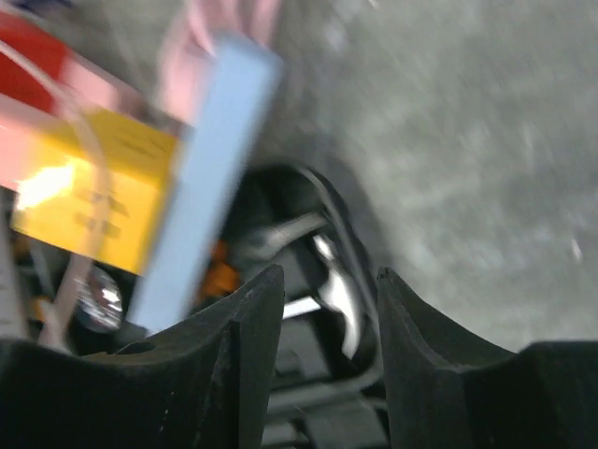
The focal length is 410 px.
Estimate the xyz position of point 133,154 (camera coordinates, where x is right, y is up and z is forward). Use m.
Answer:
(-0.082, 0.035, 0.213)

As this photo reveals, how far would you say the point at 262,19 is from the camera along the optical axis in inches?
9.95

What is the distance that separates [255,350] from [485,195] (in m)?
0.18

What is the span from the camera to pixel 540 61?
201 mm

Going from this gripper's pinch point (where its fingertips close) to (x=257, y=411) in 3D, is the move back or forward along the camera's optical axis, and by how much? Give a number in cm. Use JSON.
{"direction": "back", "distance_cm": 4.5}

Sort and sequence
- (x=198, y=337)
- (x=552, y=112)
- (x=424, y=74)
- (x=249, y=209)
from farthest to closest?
(x=249, y=209)
(x=424, y=74)
(x=552, y=112)
(x=198, y=337)

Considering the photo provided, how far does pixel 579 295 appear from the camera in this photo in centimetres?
20.9

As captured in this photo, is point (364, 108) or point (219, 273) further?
point (219, 273)

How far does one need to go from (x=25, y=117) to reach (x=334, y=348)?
20.7 cm

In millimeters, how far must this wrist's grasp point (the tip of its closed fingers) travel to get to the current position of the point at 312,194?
112

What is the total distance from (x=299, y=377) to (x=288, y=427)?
39mm

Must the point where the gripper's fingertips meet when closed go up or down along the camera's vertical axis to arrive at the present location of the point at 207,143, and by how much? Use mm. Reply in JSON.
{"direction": "up", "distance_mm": 58}

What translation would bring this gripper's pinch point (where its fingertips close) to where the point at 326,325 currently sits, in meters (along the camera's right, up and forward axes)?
(0.006, -0.044, 0.103)

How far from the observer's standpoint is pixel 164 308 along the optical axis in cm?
24.2

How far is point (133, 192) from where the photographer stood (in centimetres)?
20.5

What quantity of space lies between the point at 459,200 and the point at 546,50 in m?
0.09

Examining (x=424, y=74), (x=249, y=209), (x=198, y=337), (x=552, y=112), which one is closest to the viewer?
(x=198, y=337)

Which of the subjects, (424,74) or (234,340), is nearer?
(234,340)

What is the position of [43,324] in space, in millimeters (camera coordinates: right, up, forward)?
(-210, -82, 359)

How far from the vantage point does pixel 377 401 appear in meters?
0.25

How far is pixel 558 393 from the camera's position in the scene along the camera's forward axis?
28 millimetres

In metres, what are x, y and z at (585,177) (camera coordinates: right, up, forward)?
(0.153, 0.025, 0.200)

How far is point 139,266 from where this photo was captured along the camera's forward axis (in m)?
0.22

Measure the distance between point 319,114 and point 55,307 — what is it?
263 mm

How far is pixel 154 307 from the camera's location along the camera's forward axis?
241 millimetres

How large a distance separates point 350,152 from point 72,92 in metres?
0.19
